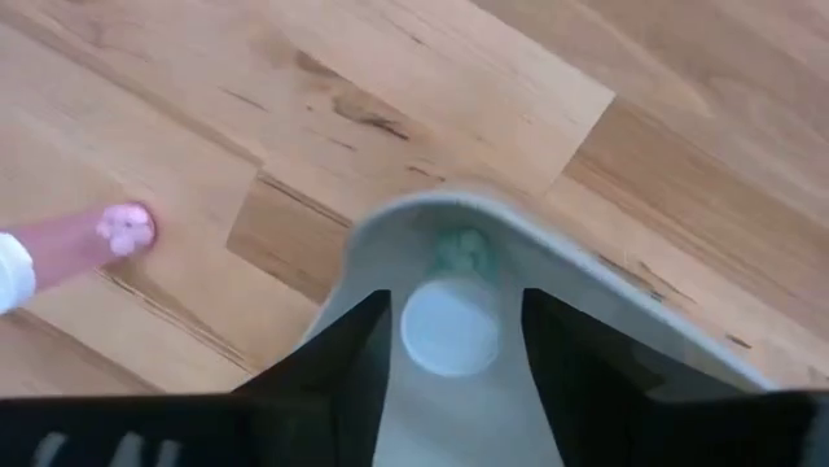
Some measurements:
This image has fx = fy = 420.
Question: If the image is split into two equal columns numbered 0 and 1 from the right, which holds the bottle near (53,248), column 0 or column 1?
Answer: column 1

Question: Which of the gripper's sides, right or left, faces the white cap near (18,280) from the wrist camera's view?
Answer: left

